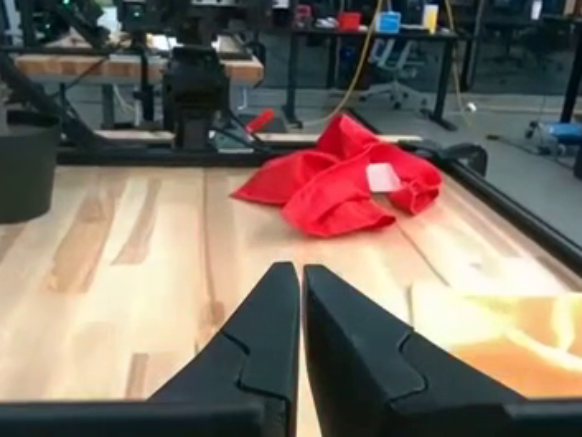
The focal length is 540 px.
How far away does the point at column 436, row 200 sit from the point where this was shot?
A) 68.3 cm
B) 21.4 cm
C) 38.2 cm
A
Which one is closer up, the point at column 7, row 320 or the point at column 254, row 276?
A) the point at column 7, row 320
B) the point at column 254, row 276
A
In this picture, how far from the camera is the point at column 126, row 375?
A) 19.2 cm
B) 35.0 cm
B
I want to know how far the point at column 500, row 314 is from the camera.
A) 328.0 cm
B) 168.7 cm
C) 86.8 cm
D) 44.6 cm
D
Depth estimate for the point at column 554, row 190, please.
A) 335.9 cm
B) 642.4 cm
A
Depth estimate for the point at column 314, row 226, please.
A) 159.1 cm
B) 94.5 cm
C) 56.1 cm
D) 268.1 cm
C
